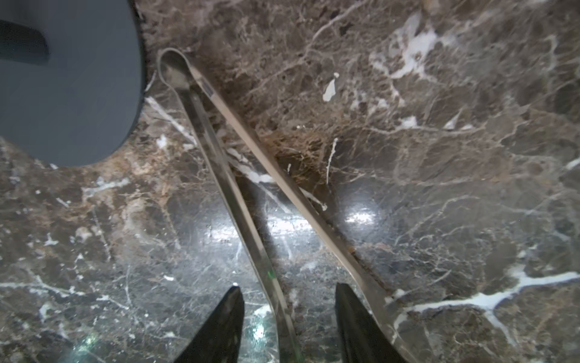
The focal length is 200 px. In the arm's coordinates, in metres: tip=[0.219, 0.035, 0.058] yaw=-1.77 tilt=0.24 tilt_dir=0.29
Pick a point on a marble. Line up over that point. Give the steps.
Marble: at (432, 159)
Where the gripper would land: (298, 238)
Gap right in the image ≈ 0.079 m
Gap up in the image ≈ 0.055 m
Image right, in the arm's axes = (cos(yaw), sin(yaw)) = (cos(-1.77), sin(-1.77)) = (-0.198, -0.980)
Image up, in the arm's axes = (-sin(yaw), cos(yaw)) = (0.980, -0.198)
Move = gap right · image right + gap up · image up = 0.079 · (-0.198, -0.980) + 0.055 · (0.980, -0.198) = (0.038, -0.088) m
New position = tip + move = (0.219, 0.035) + (0.038, -0.088) = (0.257, -0.053) m
Length of the move = √(0.038² + (-0.088)²) = 0.096 m
Lined up before the move (within 0.02 m)? 0.096 ≥ 0.02, so no
